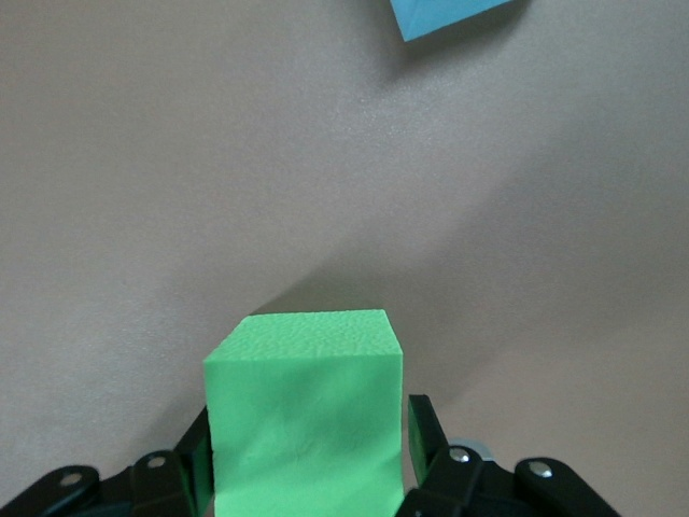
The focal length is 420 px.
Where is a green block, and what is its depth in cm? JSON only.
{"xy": [305, 385], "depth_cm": 12.5}
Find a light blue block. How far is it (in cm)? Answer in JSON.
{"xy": [420, 16], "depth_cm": 14.8}
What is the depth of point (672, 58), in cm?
17.3
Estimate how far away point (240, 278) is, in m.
0.181
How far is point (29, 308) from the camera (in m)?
0.181
